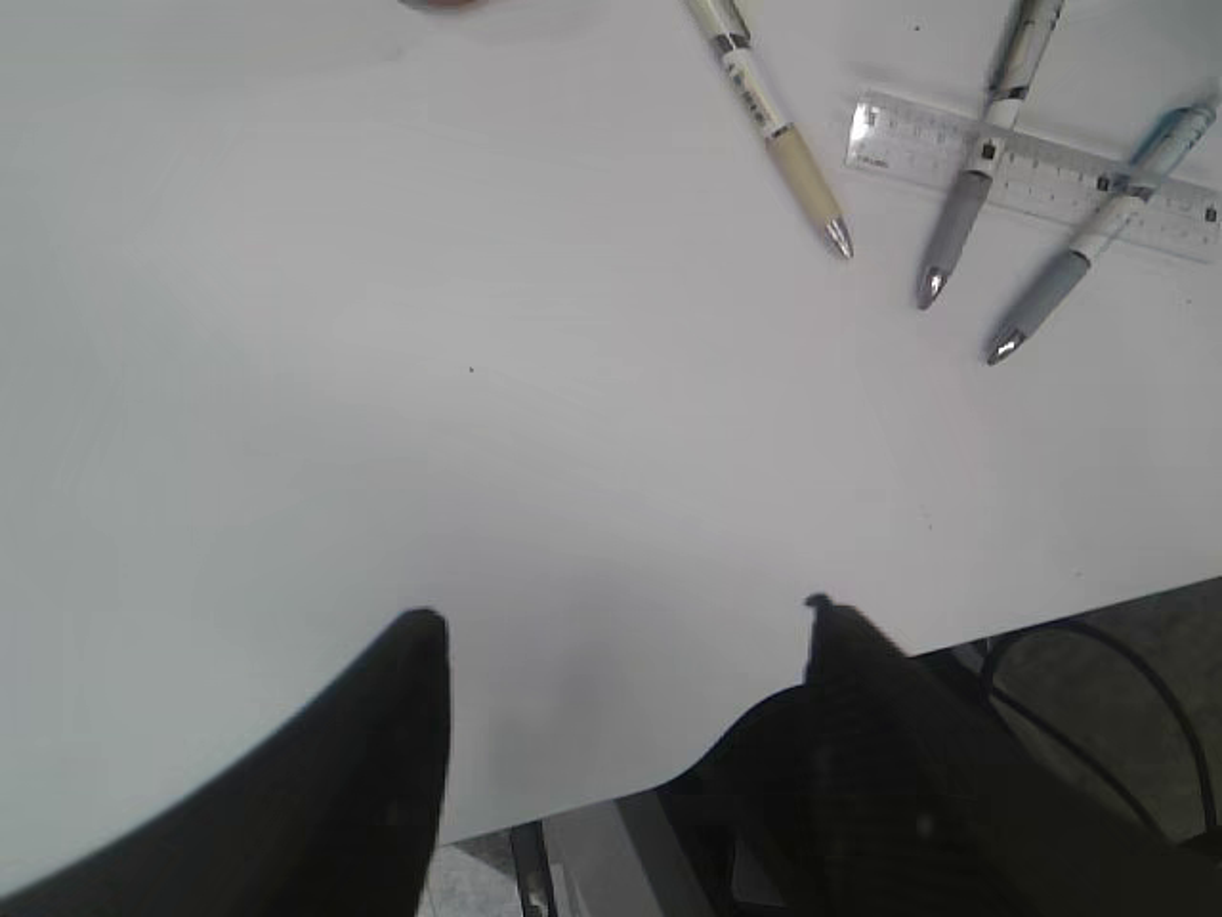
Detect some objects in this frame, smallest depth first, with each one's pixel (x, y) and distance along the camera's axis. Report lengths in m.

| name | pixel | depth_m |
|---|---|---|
| beige pen | [737, 46] | 0.347 |
| gray pen | [1022, 58] | 0.367 |
| clear plastic ruler | [925, 146] | 0.368 |
| gray pen | [1175, 136] | 0.379 |

